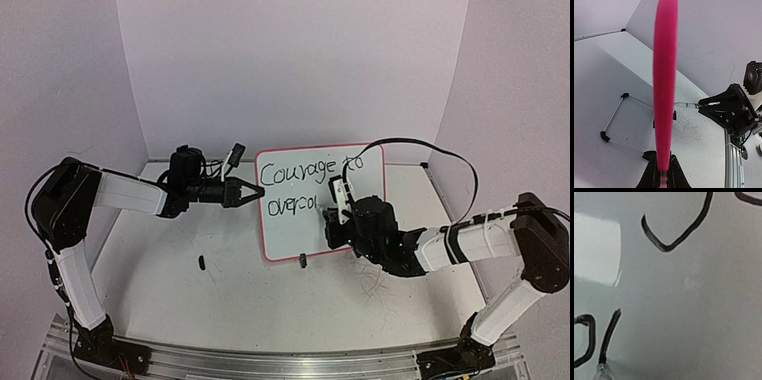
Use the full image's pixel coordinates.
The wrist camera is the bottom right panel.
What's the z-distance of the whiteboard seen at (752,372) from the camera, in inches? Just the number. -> 5.7
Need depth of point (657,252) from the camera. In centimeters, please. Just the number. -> 13.3
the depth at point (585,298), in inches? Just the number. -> 5.3
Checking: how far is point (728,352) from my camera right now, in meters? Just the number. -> 0.142
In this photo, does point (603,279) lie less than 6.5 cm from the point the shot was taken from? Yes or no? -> no
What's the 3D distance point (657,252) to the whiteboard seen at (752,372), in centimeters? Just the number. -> 7.0
